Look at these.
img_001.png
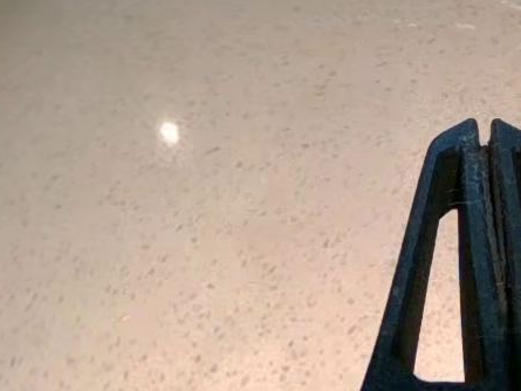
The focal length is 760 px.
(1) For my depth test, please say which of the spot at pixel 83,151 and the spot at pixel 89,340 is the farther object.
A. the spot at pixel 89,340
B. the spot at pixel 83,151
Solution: B.
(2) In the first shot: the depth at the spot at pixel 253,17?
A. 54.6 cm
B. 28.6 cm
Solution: A.
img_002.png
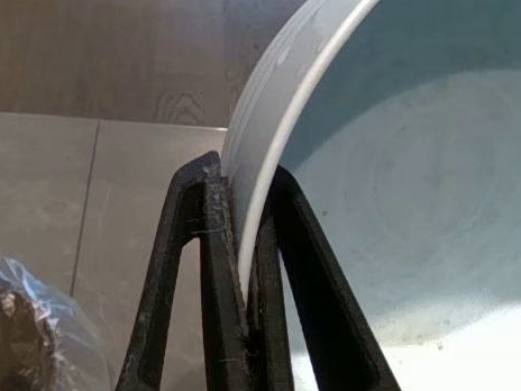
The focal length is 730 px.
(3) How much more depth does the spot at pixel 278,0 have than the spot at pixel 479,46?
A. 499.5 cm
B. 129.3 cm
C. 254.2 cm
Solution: B.
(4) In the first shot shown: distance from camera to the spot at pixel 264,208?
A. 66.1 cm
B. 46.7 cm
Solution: B.
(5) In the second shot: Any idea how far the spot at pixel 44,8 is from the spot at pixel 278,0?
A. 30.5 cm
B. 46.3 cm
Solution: B.
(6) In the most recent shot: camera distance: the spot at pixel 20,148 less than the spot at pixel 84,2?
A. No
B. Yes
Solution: B.
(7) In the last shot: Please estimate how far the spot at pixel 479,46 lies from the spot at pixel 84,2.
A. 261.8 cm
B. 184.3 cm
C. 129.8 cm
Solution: C.
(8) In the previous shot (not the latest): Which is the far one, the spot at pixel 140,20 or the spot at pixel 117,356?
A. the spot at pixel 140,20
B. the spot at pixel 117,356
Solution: A.
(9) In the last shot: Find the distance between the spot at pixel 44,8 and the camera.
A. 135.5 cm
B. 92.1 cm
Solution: A.
